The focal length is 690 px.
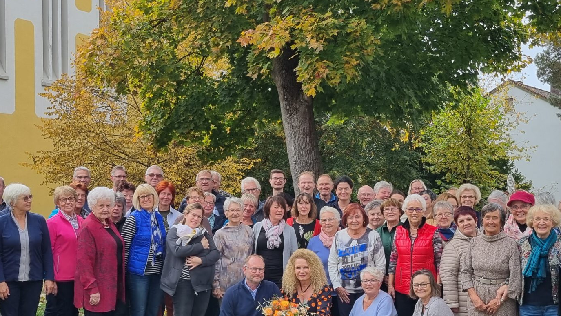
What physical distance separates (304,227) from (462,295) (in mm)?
1976

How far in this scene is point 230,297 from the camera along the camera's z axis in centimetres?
698

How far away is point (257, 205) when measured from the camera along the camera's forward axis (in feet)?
27.8

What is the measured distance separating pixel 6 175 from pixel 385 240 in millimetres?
22335

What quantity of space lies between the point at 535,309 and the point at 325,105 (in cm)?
782

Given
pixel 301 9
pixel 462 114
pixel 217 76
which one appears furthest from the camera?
pixel 462 114

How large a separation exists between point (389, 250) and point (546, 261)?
1675 millimetres

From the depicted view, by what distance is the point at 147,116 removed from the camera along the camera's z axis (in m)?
14.8

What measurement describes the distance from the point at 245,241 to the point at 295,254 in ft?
2.70

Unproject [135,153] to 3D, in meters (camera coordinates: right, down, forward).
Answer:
(-3.99, -0.12, 19.02)

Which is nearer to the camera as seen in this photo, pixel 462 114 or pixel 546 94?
pixel 462 114

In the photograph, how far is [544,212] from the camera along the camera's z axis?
592 cm

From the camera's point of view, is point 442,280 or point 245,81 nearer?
point 442,280

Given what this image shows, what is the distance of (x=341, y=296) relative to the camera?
7063mm

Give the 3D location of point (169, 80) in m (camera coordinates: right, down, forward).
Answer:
(-2.18, -1.52, 13.61)

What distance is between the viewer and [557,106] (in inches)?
1451

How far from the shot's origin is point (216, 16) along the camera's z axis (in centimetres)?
1195

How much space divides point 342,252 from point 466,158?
22586 mm

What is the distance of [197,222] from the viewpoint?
707 cm

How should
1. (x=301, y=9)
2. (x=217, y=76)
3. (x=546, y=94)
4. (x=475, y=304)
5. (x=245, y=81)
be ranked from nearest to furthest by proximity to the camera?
(x=475, y=304) < (x=301, y=9) < (x=245, y=81) < (x=217, y=76) < (x=546, y=94)

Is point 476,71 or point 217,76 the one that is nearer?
point 476,71

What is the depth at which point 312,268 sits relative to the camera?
6859 millimetres

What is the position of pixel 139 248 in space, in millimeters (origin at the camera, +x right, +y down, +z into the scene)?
(-1462, 939, 7113)
